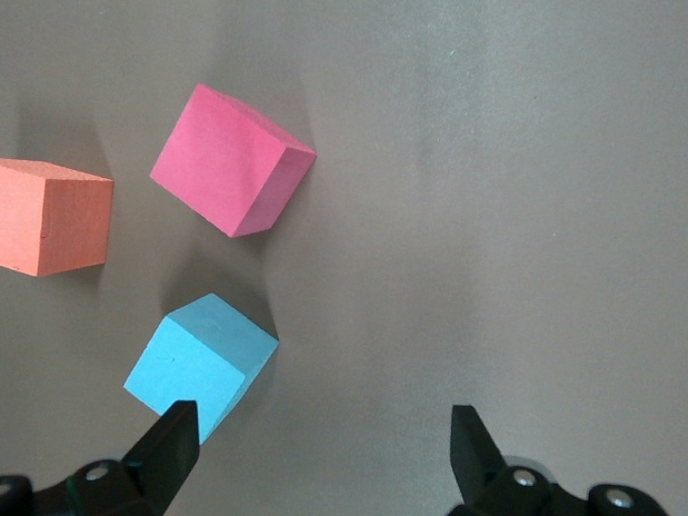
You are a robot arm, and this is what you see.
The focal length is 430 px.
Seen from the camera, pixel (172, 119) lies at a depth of 11.7 inches.
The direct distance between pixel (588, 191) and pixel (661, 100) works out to 2.5 inches.
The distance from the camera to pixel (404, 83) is 10.5 inches.
